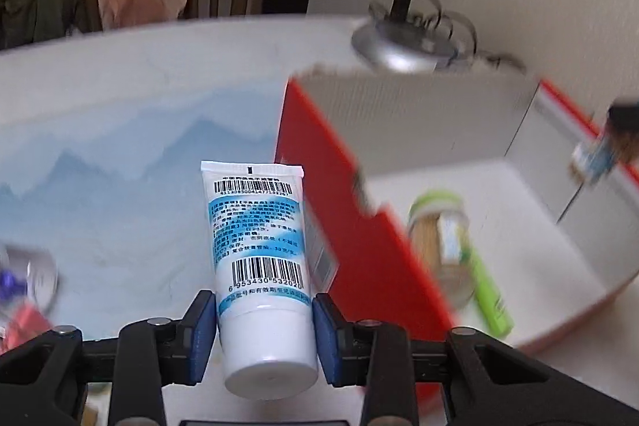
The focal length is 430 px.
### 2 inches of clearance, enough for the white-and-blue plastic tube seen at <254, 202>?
Yes.

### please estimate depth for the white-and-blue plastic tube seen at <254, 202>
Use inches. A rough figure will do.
7

